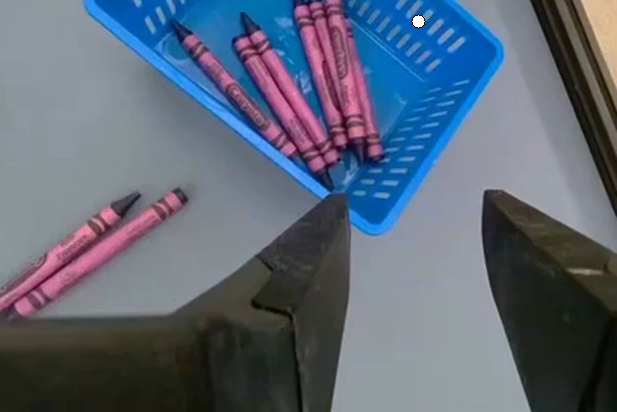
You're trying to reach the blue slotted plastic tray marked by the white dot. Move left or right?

right

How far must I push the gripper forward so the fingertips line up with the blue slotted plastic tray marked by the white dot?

16.2 cm

